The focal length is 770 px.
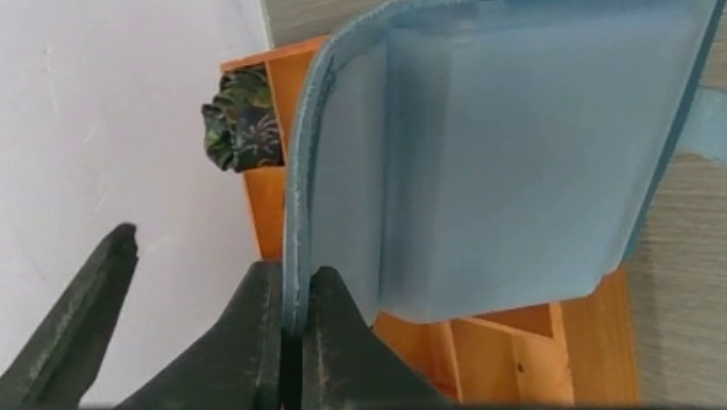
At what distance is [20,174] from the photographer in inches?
24.61

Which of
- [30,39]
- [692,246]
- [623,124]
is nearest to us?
[623,124]

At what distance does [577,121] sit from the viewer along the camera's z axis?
16.0 cm

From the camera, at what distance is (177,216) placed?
0.71m

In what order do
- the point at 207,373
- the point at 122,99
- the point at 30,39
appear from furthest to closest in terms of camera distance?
the point at 122,99
the point at 30,39
the point at 207,373

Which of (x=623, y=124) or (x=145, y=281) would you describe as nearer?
(x=623, y=124)

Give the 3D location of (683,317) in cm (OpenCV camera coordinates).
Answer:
(15.2, 5.3, 37.7)

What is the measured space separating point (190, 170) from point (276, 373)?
0.64m

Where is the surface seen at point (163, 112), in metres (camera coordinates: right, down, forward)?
(-0.185, -0.086, 0.692)

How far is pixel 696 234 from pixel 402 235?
24.1 centimetres

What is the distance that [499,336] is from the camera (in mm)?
475

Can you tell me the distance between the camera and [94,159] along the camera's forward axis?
66.0 centimetres

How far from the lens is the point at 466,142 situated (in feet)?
0.51

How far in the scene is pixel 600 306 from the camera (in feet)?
1.28

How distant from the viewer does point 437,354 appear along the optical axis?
1.769ft

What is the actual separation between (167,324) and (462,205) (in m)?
0.59

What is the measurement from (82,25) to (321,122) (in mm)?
581

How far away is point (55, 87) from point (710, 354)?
0.53 meters

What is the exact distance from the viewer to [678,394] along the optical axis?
391mm

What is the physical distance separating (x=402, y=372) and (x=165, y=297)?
64.5cm

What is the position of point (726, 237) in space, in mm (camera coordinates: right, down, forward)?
(158, 14, 347)

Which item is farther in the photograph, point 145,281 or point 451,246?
point 145,281

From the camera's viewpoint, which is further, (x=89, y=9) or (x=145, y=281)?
(x=145, y=281)
